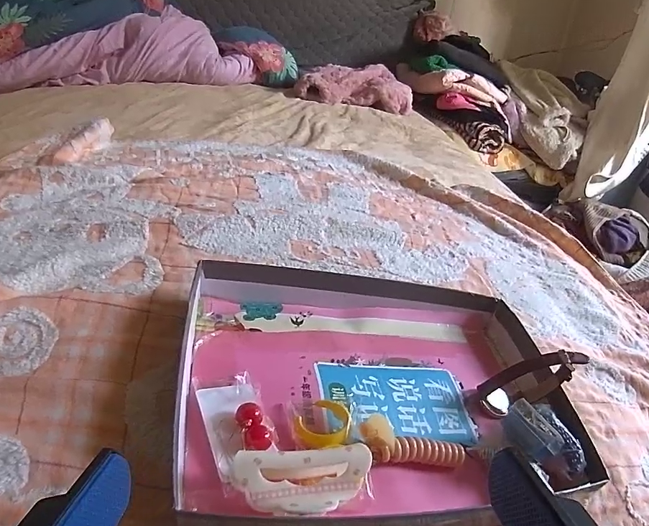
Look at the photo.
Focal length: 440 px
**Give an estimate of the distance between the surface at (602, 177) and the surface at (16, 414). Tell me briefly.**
Approximately 76.3 inches.

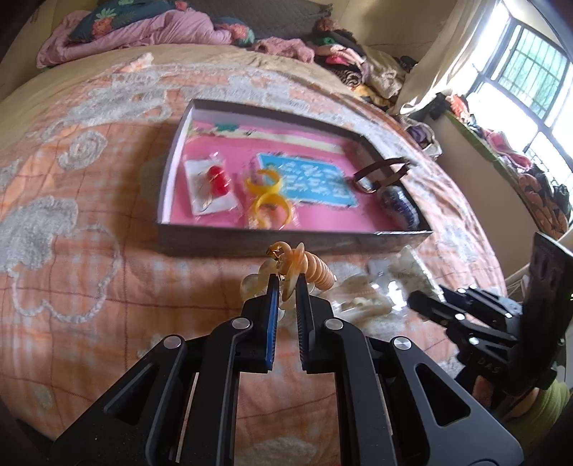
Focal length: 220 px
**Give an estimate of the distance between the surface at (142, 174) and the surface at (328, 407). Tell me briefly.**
Approximately 10.7 inches.

